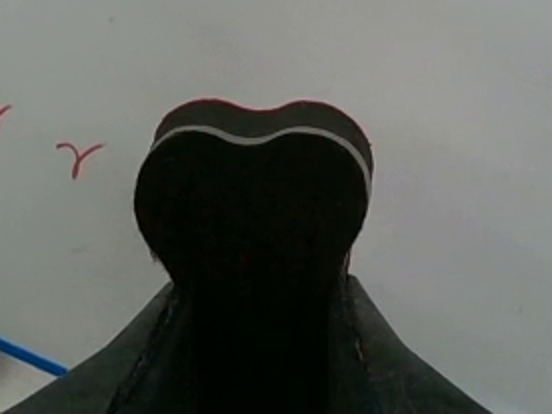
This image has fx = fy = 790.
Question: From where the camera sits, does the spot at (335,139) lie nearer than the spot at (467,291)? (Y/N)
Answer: Y

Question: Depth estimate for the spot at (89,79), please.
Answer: The depth of the spot at (89,79) is 24.2 centimetres.

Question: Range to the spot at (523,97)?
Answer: From the viewpoint of this photo, the spot at (523,97) is 21.3 centimetres away.

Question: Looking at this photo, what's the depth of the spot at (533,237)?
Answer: The spot at (533,237) appears at a camera distance of 23.0 centimetres.

